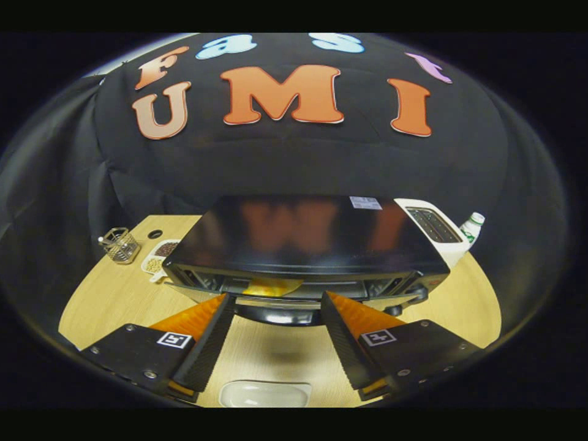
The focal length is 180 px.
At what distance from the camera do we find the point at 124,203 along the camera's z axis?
22.52 inches

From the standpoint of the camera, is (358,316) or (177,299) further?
(177,299)

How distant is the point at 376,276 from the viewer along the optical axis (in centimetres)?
21.0

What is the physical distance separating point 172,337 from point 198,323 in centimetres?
2.9

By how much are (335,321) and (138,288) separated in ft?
1.678

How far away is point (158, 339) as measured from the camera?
0.159 feet

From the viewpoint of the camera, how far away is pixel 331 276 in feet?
0.699

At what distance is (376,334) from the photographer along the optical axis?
0.071m

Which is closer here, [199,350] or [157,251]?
[199,350]

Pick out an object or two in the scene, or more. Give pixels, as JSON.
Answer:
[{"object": "bottle", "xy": [471, 228]}, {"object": "toaster oven", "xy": [302, 245]}, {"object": "table", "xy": [106, 300]}, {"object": "yellowish food", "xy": [272, 286]}, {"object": "divided dish", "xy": [160, 256]}, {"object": "wire basket", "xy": [120, 245]}]

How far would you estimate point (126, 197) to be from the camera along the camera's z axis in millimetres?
569

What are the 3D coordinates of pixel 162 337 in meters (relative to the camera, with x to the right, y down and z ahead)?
(-0.067, 0.062, 0.051)

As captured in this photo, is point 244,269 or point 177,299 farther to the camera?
point 177,299

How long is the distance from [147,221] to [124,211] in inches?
12.02

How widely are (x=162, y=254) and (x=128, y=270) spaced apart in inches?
6.05

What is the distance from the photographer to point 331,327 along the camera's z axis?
0.111 m

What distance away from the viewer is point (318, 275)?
214mm

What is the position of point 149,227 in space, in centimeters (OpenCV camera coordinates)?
(-61.0, 1.6, 52.4)
